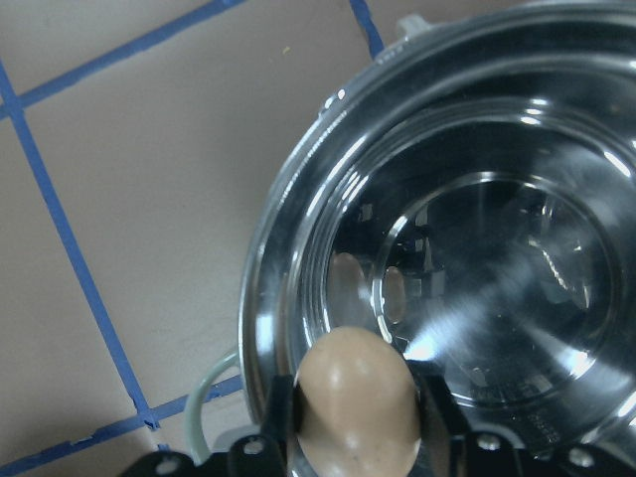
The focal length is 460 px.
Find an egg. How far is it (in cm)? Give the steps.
Location: (359, 431)
Edge pixels: (300, 401), (416, 401)
Size in pixels = 416 - 300 = 116 px
Actual size ≈ 3.6 cm
Depth = focal length * actual size / size in pixels = 460 * 3.6 / 116 = 14.3 cm
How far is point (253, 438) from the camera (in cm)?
11.6
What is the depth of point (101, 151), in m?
0.31
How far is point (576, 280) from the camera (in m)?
0.25
